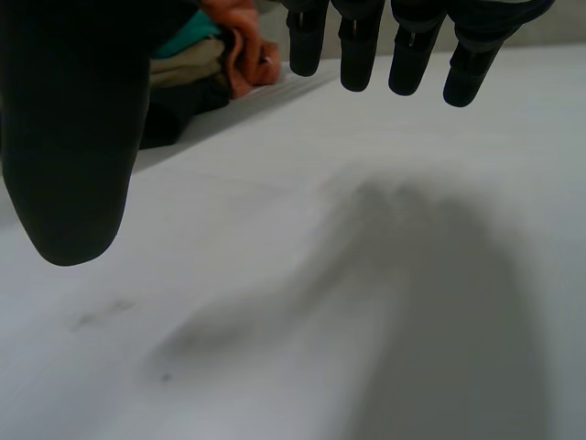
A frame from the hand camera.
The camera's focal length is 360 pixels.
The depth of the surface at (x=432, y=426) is 11.4 centimetres.
